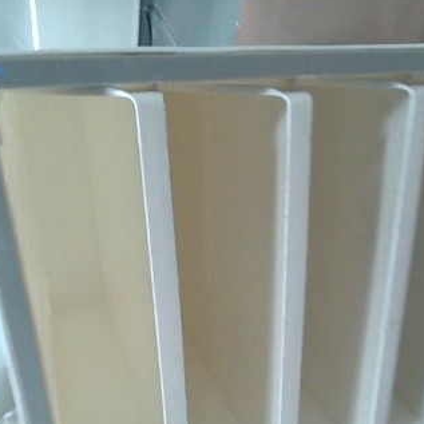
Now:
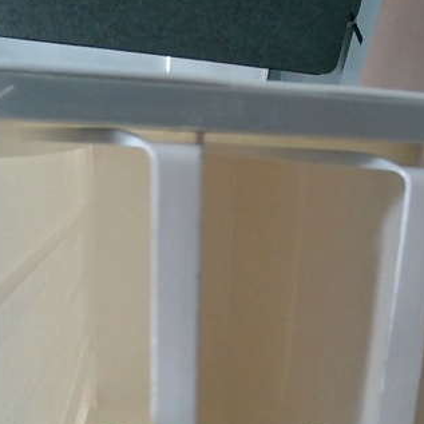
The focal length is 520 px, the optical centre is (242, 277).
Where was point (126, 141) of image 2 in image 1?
[114, 93]
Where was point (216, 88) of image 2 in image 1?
[168, 56]
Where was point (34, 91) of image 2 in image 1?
[57, 68]
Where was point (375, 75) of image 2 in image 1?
out of view
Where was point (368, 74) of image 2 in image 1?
out of view
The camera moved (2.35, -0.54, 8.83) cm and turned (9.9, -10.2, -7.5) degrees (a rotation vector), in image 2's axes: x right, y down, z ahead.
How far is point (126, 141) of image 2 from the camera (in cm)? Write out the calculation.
In image 1: (114, 93)
Lens distortion: small
With the camera's turn undone = (114, 93) rotated by (-9.9, 10.2, 7.5) degrees = (230, 184)
Disparity in x = 230 - 126 = 104 px
Pixels from centre = 230 - 242 = -12 px
Depth = (focal length × move right - pixels from centre × move ahead) / disparity = (520 × 2.35 - (-12) × 8.83) / 104 = (1222 - (-105.96)) / 104 = 1327.96 / 104 = 12.8 cm
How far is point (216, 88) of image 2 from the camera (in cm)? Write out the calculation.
In image 1: (168, 56)
Lens distortion: small
With the camera's turn undone = (168, 56) rotated by (-9.9, 10.2, 7.5) degrees = (285, 155)
Disparity in x = 285 - 216 = 69 px
Pixels from centre = 285 - 242 = 43 px
Depth = (focal length × move right - pixels from centre × move ahead) / disparity = (520 × 2.35 - 43 × 8.83) / 69 = (1222 - 379.69) / 69 = 842.31 / 69 = 12.2 cm
